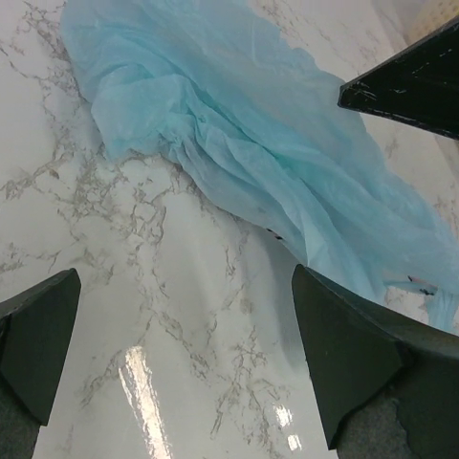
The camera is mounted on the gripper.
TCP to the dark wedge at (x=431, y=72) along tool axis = 107 mm
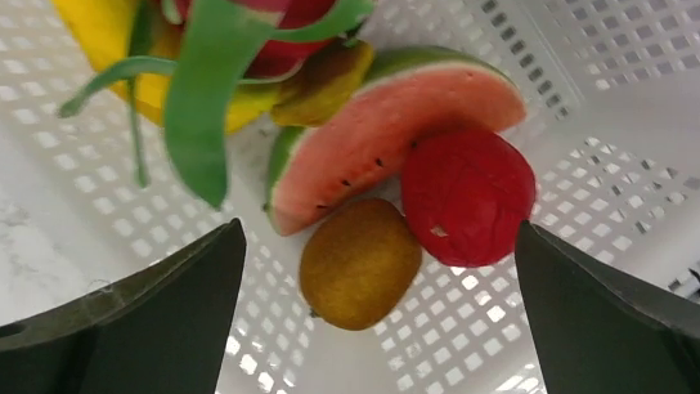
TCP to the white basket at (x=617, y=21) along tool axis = 134 mm
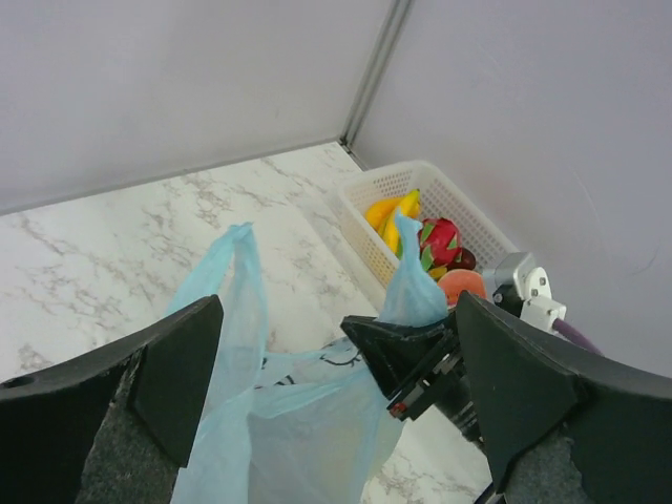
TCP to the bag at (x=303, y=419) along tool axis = 44 mm
